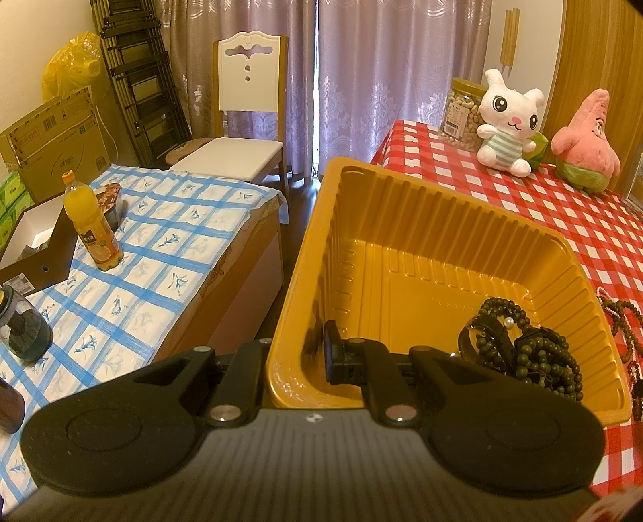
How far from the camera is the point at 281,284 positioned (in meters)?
1.224

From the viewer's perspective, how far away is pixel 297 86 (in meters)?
1.391

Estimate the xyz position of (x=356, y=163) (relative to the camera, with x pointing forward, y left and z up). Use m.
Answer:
(0.243, -0.036, 0.076)

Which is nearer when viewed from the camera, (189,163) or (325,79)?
(189,163)

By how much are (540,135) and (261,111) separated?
116.1 centimetres

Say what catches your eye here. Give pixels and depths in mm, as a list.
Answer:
- orange bottle (92, 225): 563 mm
- chair (240, 121): 1603 mm
- yellow plastic tray (442, 225): 256 mm
- low blue-checked table (132, 261): 664 mm

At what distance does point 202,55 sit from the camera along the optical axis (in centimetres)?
139.9

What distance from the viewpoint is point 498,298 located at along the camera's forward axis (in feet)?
0.784

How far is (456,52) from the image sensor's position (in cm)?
105.7

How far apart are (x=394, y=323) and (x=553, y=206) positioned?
1.459ft

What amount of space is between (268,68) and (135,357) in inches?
48.00

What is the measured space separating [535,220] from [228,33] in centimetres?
167.2

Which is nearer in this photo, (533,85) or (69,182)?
(69,182)

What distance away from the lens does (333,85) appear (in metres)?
1.366

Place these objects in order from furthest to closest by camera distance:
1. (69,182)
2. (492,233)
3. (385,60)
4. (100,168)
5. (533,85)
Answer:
(385,60) → (100,168) → (533,85) → (69,182) → (492,233)

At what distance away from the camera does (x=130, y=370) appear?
456 millimetres

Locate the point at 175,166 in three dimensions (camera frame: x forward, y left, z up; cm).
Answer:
(114.2, 58.9, 37.2)

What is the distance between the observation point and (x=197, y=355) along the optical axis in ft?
0.265
